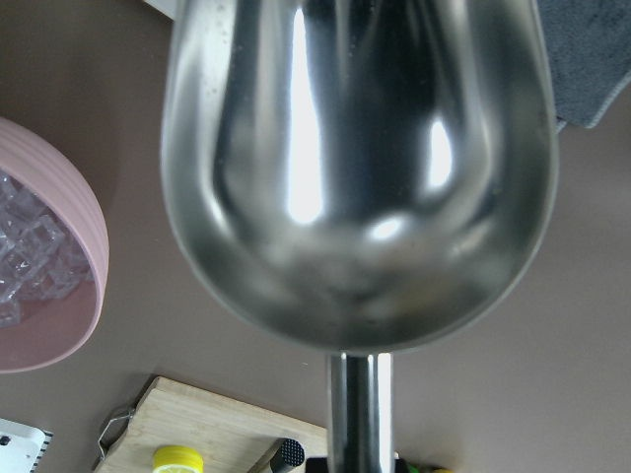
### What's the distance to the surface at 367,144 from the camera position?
12.2 centimeters

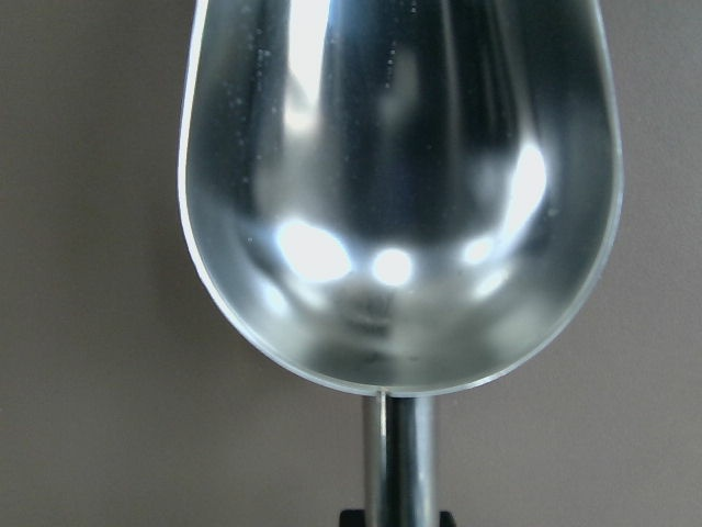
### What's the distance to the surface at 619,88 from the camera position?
16.1 centimeters

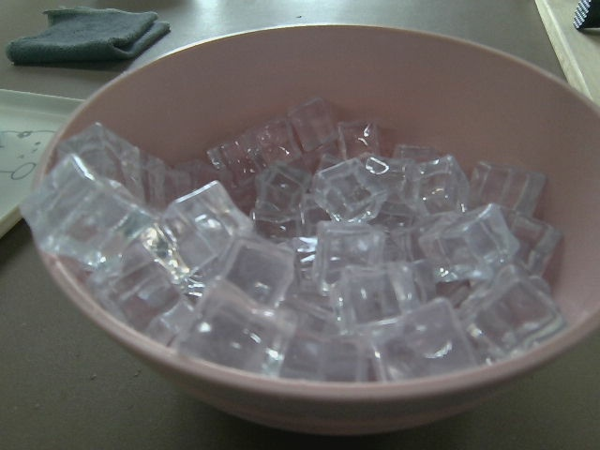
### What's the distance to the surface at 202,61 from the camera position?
21.4 centimeters

